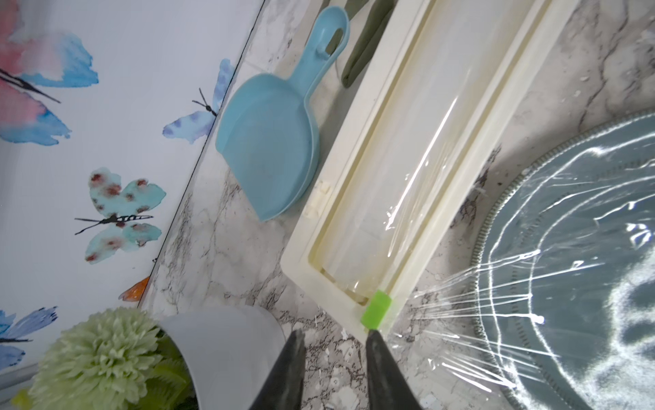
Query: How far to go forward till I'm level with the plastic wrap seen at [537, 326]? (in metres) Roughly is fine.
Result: Close to 0.05 metres.
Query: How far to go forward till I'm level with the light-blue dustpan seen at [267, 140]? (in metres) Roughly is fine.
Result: Close to 0.22 metres.
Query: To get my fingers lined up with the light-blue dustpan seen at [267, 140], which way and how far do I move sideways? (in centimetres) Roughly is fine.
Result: 8 centimetres left to line up with the light-blue dustpan seen at [267, 140].
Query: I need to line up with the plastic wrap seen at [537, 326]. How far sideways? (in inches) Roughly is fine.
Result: Approximately 6 inches right.
